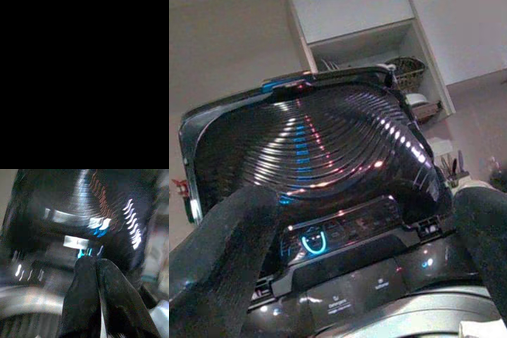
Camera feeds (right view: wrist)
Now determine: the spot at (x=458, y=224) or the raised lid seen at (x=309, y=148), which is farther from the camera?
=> raised lid seen at (x=309, y=148)
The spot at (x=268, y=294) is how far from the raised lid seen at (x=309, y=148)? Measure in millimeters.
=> 280
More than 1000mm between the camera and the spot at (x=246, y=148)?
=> no
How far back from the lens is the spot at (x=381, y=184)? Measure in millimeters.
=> 544
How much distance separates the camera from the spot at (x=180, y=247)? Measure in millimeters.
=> 66
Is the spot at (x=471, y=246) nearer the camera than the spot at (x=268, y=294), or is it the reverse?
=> spot at (x=471, y=246)
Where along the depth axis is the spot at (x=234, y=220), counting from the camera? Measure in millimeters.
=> 72
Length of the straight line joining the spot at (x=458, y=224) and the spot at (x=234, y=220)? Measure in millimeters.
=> 72
